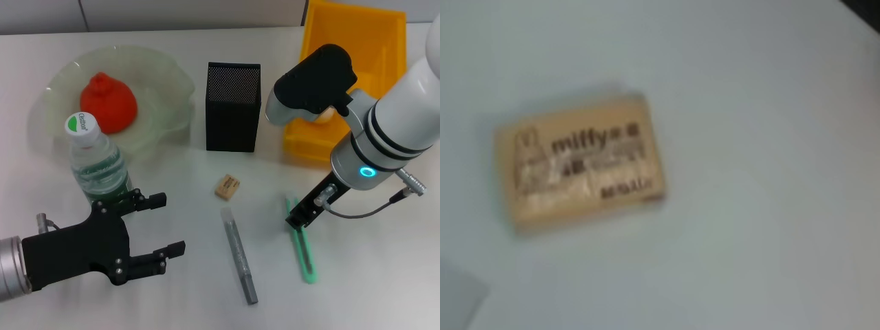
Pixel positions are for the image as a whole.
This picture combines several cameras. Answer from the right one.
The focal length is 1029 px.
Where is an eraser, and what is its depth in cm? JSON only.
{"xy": [582, 161], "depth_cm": 19.8}
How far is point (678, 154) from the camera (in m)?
0.211
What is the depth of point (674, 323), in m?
0.202
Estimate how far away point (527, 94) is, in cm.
21.8
